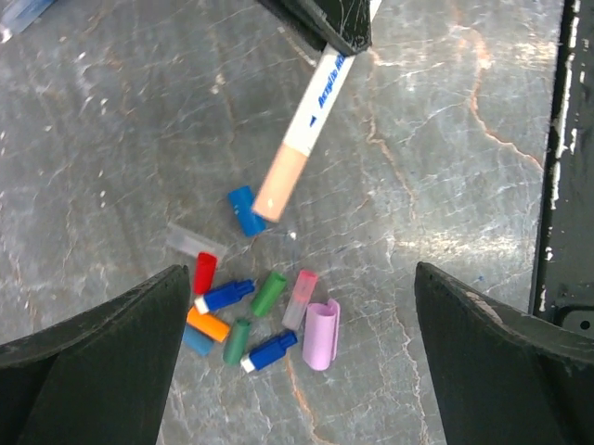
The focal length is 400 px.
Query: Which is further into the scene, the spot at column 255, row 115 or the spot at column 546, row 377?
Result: The spot at column 255, row 115
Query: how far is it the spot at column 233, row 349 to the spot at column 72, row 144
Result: Approx. 17.5 centimetres
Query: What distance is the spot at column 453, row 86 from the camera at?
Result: Approx. 24.7 centimetres
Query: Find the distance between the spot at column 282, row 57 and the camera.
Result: Approx. 25.2 centimetres
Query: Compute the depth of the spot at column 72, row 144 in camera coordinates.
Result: Approx. 27.0 centimetres
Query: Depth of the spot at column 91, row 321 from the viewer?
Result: Approx. 9.4 centimetres
